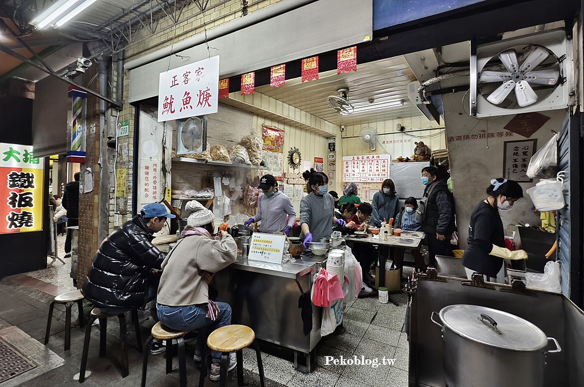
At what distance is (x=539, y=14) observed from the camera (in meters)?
1.98

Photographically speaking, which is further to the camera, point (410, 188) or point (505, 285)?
point (410, 188)

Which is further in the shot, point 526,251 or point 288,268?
point 526,251

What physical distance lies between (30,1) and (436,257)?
6.34 m

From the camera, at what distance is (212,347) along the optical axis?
207 cm

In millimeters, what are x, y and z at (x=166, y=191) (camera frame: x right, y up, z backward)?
(-1953, 36, -4328)

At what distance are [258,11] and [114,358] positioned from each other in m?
3.89

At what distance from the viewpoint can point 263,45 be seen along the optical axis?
2.88m

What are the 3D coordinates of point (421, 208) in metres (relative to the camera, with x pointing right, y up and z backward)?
(2.32, -0.28, -4.98)

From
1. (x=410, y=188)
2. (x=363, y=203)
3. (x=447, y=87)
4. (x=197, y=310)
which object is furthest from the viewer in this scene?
(x=410, y=188)

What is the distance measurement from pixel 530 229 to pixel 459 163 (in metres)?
1.39

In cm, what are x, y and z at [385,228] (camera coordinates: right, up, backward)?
(164, -61, -485)

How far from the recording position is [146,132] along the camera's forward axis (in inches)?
162

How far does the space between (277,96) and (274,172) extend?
1.81 metres

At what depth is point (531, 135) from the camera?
4062 mm

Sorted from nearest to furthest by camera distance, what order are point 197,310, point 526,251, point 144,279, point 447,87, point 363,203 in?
point 197,310, point 144,279, point 526,251, point 447,87, point 363,203

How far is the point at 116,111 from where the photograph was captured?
4301 mm

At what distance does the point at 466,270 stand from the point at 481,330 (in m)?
2.03

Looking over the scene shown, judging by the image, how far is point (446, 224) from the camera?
14.5ft

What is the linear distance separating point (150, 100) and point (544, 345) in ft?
15.4

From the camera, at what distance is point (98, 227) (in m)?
4.30

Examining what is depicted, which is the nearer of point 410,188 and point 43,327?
point 43,327

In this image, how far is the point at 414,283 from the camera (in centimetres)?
217
